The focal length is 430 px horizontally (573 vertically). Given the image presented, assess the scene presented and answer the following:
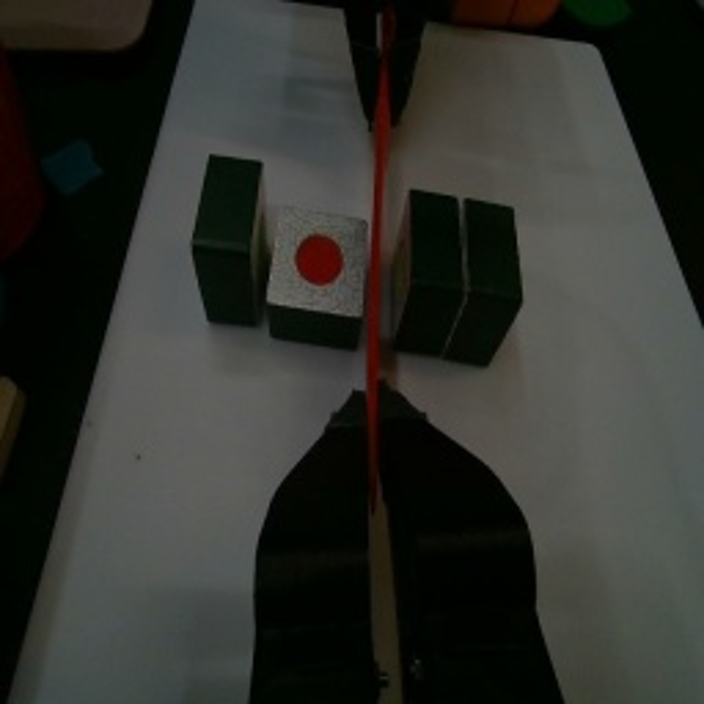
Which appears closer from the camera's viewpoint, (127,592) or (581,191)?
(127,592)

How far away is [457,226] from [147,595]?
0.130 meters

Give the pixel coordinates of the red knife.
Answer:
(378, 248)

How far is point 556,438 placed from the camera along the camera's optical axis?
150 mm

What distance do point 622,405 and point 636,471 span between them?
19 mm

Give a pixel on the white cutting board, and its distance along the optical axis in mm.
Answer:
[152,455], 138 mm

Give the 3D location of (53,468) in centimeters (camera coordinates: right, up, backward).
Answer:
(-9.8, -2.8, -13.6)

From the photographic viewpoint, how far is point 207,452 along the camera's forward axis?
13.9cm

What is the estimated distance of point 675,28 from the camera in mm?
268

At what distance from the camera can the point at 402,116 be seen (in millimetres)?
211

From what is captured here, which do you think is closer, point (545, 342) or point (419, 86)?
point (545, 342)

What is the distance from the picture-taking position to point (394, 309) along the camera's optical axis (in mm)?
160

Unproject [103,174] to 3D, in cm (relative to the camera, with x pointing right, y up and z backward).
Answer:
(-11.1, 5.9, -18.5)

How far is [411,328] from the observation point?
0.495 ft

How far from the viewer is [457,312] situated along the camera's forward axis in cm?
14.2

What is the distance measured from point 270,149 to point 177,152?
0.137 feet

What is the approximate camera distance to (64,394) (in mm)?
146

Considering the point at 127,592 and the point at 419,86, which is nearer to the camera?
the point at 127,592

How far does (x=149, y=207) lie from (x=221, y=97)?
59mm
